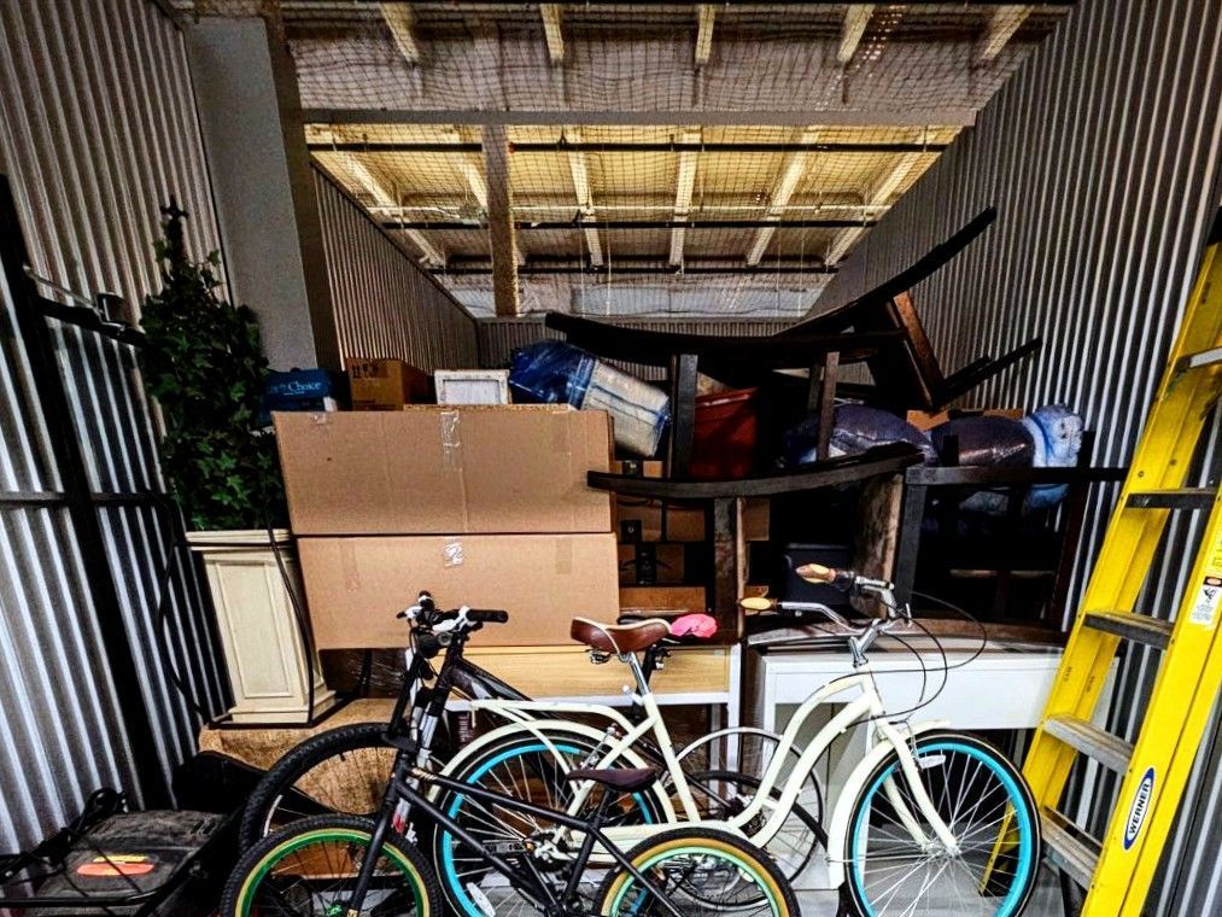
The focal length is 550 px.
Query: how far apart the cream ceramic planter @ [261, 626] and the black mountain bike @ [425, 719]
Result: 2.6 ft
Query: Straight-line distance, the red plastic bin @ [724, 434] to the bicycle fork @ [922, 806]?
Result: 4.6 ft
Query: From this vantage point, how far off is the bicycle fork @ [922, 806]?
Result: 5.8 ft
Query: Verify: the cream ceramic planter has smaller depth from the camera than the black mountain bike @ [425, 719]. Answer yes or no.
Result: No
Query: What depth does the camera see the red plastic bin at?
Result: 7.2 ft
